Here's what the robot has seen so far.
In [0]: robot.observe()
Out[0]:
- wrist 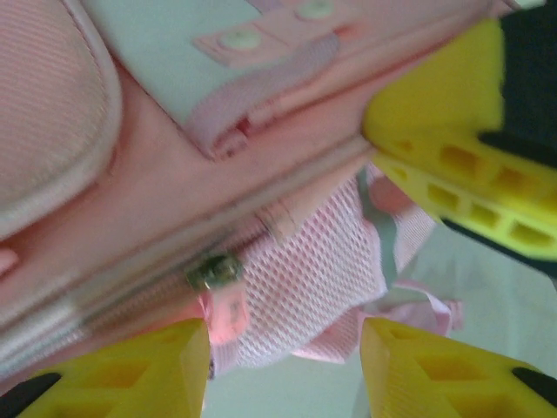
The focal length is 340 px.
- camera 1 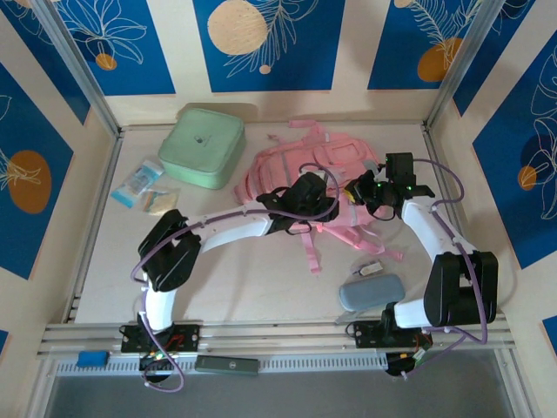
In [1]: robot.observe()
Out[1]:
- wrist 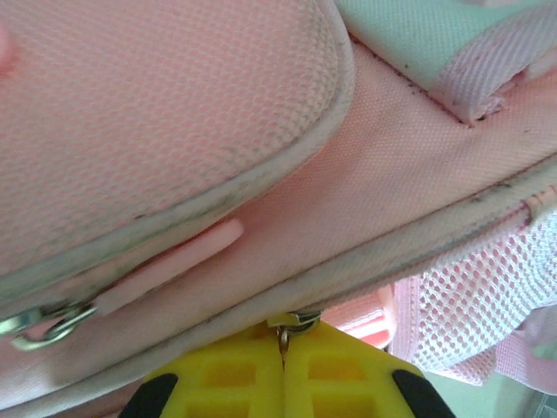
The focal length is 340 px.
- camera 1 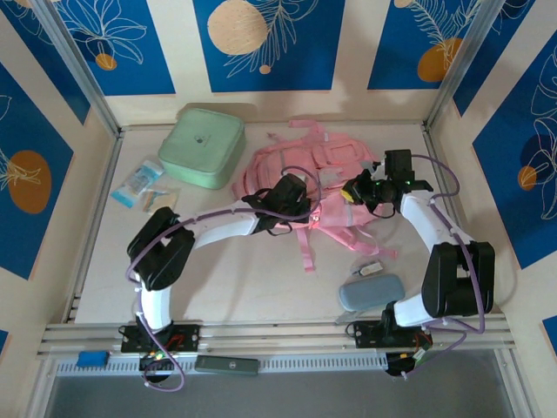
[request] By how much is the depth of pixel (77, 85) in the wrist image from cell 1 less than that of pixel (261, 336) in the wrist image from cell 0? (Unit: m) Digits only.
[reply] 0.054
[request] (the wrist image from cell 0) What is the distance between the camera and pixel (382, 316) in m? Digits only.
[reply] 0.271
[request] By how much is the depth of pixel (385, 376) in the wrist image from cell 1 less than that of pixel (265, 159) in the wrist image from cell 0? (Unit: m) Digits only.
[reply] 0.047
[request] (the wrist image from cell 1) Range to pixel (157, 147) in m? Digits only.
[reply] 0.069
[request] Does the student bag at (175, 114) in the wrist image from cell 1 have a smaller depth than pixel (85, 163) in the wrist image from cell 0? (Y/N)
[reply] Y
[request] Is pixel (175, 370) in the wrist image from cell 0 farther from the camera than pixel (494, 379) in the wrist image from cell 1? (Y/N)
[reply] N
